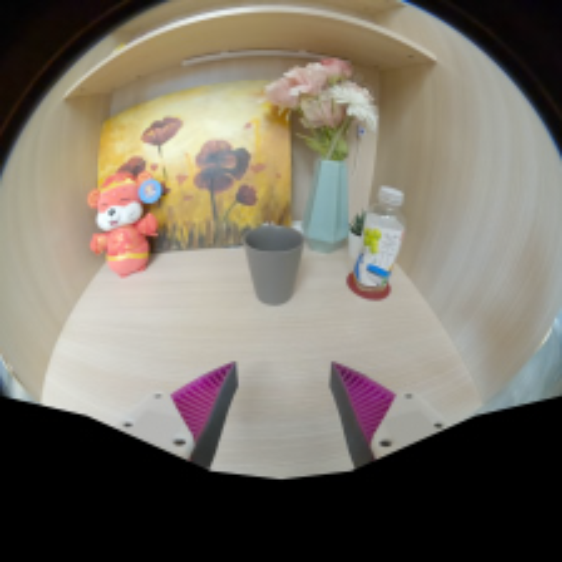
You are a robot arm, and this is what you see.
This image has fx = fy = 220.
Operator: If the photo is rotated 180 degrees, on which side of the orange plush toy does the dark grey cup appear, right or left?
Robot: left
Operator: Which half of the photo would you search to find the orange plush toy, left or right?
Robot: left
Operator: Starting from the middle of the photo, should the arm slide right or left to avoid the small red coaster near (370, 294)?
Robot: left
